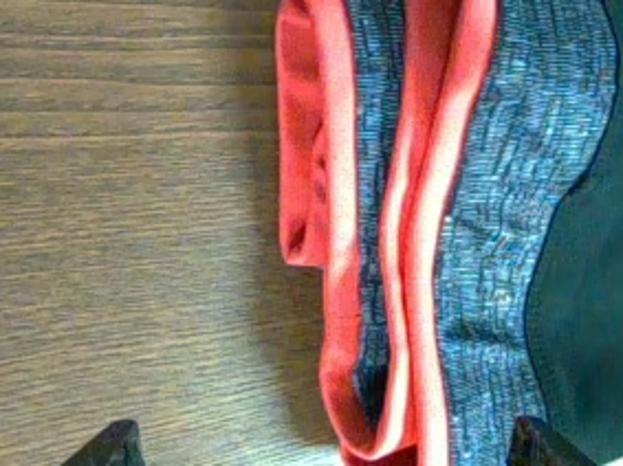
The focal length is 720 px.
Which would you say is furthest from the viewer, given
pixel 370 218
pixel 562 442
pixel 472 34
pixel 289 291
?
pixel 289 291

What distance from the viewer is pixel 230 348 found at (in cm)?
20.0

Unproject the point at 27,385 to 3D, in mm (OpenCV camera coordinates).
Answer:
(-70, 38, 180)

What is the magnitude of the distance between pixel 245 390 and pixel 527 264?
86 millimetres

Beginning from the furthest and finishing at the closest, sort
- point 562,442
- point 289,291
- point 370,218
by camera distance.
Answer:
point 289,291, point 370,218, point 562,442

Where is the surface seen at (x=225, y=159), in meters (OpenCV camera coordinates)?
(-0.023, -0.020, 0.189)

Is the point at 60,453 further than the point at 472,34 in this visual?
Yes

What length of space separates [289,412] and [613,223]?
0.118 metres

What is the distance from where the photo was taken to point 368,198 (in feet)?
0.580

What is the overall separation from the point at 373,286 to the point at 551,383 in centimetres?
6.7

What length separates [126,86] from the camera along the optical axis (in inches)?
6.91

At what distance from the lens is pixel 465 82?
16.1cm

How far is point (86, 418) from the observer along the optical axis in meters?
0.187

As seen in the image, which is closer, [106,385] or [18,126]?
[18,126]

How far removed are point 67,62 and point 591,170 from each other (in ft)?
0.438

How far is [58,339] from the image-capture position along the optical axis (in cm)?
18.0

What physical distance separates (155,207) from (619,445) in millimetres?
166

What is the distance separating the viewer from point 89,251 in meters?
0.180

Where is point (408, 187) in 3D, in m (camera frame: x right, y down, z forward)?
(0.024, -0.011, 0.174)

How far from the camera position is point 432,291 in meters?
0.181

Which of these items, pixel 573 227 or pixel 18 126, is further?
pixel 573 227

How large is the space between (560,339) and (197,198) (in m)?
0.119

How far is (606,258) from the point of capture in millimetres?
228
